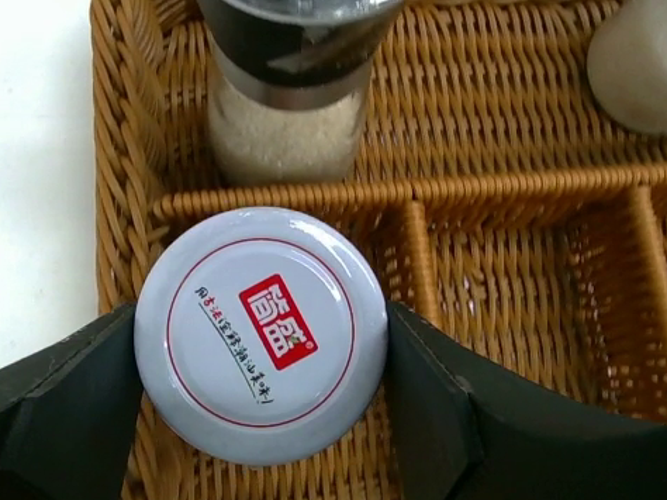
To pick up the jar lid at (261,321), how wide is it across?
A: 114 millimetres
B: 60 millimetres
B
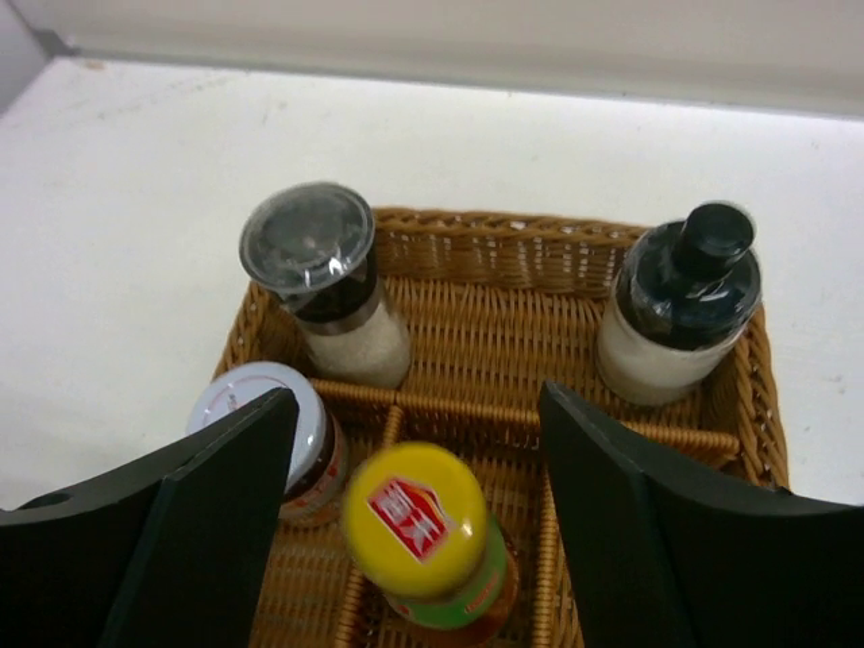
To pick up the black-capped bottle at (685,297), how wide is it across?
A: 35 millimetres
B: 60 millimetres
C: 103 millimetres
B
